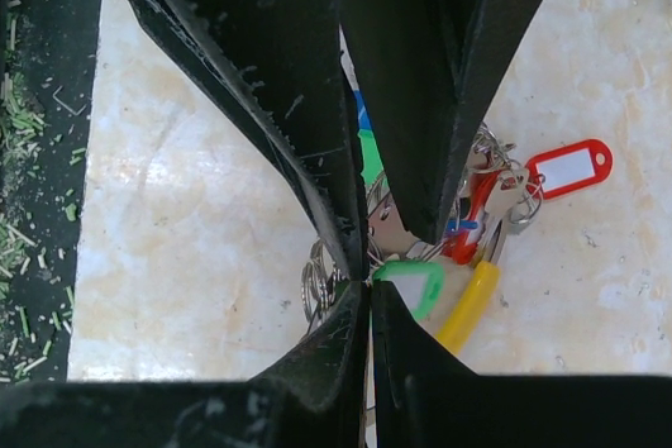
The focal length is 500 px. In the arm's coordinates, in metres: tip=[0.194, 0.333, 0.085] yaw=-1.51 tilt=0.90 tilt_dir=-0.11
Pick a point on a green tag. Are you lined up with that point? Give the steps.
Green tag: at (416, 286)
Spot straight below the gripper: (341, 270)
Error right in the image ≈ 0.021 m
Error up in the image ≈ -0.002 m
Image right, in the arm's axes = (cos(yaw), sin(yaw)) = (cos(-1.51), sin(-1.51)) = (0.061, -0.998)
Image up, in the arm's axes = (-sin(yaw), cos(yaw)) = (0.998, 0.061)
Move = error right × image right + error up × image up = 0.021 × (0.061, -0.998) + (-0.002) × (0.998, 0.061) = (-0.001, -0.021) m
Goal = tip + move = (0.194, 0.333) + (-0.001, -0.021) = (0.193, 0.312) m
Distance to move = √((-0.001)² + (-0.021)²) = 0.021 m
Lined up (within 0.02 m)? 0.021 ≥ 0.02, so no
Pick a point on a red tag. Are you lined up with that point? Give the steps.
Red tag: at (577, 166)
Spot straight below the gripper: (341, 270)
Error right in the image ≈ 0.114 m
Error up in the image ≈ 0.049 m
Image right, in the arm's axes = (cos(yaw), sin(yaw)) = (cos(-1.51), sin(-1.51)) = (0.061, -0.998)
Image up, in the arm's axes = (-sin(yaw), cos(yaw)) = (0.998, 0.061)
Move = error right × image right + error up × image up = 0.114 × (0.061, -0.998) + 0.049 × (0.998, 0.061) = (0.056, -0.111) m
Goal = tip + move = (0.194, 0.333) + (0.056, -0.111) = (0.250, 0.222) m
Distance to move = √(0.056² + (-0.111)²) = 0.124 m
Lined up (within 0.02 m)? 0.124 ≥ 0.02, so no
